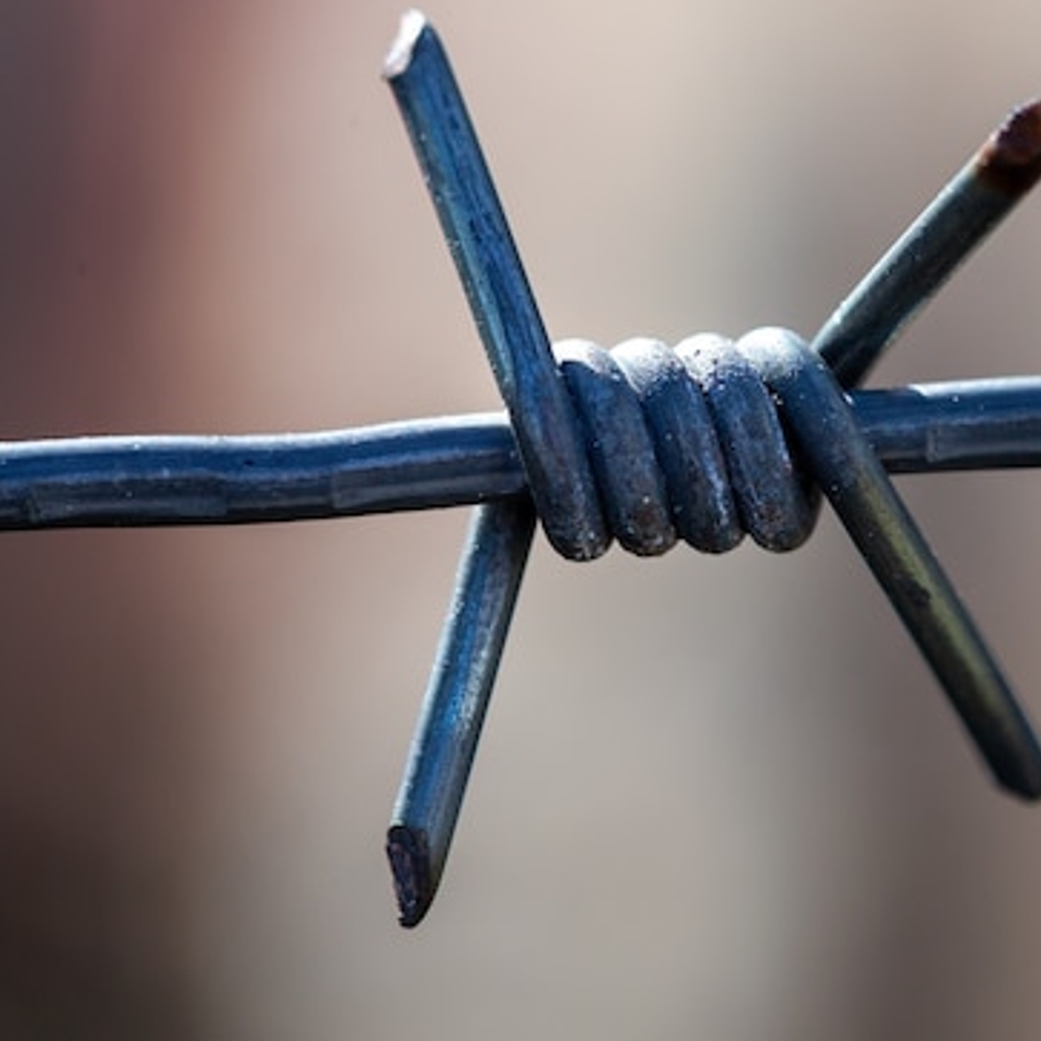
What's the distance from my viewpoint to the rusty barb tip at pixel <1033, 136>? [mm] 83mm.
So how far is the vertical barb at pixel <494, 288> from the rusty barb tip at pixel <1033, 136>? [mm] 16mm.
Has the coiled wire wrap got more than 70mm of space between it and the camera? Yes.
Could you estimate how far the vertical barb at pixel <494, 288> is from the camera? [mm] 86mm.
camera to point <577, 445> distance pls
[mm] 87mm.
